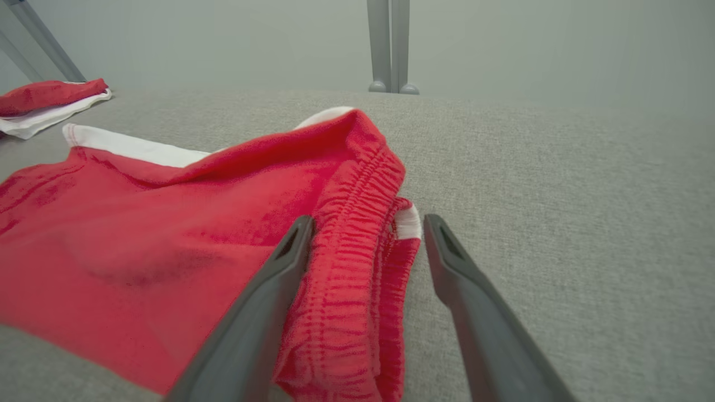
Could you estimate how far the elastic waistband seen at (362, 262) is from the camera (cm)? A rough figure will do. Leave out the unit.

9

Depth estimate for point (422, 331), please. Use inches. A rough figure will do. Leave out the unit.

5

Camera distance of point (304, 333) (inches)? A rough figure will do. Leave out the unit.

3

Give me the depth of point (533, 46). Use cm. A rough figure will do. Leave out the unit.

44

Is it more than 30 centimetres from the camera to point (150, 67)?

Yes

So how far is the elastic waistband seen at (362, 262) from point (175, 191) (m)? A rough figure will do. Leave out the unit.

0.14

